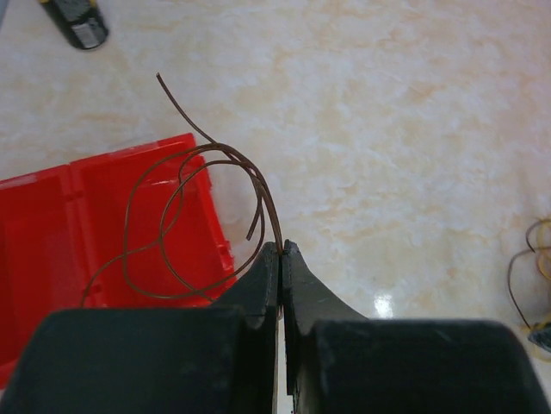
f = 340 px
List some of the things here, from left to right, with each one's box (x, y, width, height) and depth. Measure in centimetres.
red plastic box: [0, 134, 233, 254], 37.1 cm
black cylindrical battery: [39, 0, 70, 50], 39.1 cm

